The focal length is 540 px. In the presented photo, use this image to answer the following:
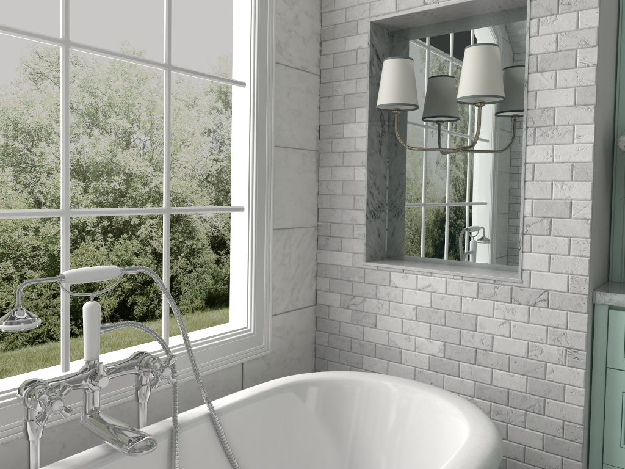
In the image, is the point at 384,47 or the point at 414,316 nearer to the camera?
the point at 414,316

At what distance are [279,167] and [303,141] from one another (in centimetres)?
21

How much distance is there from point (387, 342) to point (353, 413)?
42 cm

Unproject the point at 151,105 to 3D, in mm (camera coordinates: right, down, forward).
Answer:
(-2331, -1541, 7837)

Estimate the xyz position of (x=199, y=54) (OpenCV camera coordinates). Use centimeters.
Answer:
(-178, -246, 849)

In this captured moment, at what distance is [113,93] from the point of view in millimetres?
7345

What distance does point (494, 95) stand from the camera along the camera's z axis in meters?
2.01

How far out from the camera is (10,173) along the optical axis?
6342 mm

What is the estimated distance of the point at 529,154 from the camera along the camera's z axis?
202 centimetres

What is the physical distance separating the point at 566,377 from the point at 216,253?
7.41m

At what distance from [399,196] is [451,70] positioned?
0.61 metres

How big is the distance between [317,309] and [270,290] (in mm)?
367

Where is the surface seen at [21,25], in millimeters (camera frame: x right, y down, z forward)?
(-3430, -2190, 6378)

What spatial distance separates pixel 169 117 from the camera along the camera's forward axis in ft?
6.45

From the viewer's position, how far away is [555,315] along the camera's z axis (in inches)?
77.9

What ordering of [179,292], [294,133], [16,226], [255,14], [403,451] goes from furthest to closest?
1. [179,292]
2. [16,226]
3. [294,133]
4. [255,14]
5. [403,451]

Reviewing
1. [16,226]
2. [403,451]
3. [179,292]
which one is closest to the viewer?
[403,451]

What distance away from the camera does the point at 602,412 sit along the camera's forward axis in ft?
6.44

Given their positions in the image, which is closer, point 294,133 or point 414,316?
point 414,316

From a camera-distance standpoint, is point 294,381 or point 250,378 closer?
point 294,381

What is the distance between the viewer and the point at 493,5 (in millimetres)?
2193

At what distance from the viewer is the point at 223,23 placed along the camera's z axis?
349 inches

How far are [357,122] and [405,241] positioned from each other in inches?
23.7
